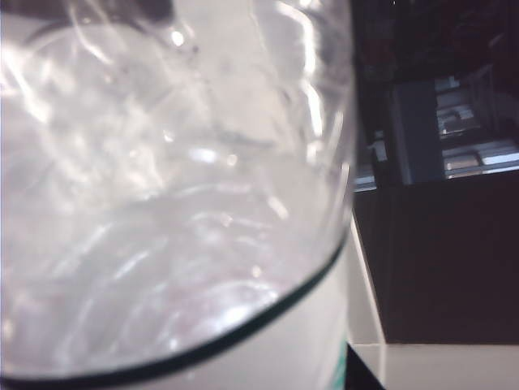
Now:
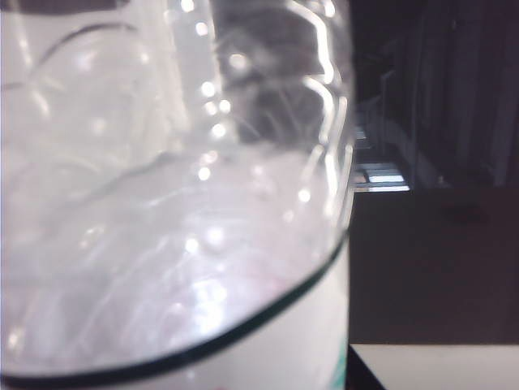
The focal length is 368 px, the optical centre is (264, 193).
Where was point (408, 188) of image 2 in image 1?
out of view
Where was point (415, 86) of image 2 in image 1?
out of view
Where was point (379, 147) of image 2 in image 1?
[492, 124]
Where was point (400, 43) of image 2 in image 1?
[503, 5]
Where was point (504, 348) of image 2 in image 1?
out of view
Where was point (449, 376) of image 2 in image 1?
out of view
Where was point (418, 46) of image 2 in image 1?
out of view
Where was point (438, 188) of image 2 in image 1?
out of view
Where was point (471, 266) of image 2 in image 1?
out of view
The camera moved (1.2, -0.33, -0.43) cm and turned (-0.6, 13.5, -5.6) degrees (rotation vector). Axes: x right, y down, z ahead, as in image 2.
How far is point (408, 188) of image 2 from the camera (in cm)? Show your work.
Same point in image 1: out of view, so can't triangulate
Estimated depth: about 49.7 cm
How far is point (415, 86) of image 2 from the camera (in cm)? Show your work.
Same point in image 1: out of view, so can't triangulate
Estimated depth: about 44.1 cm
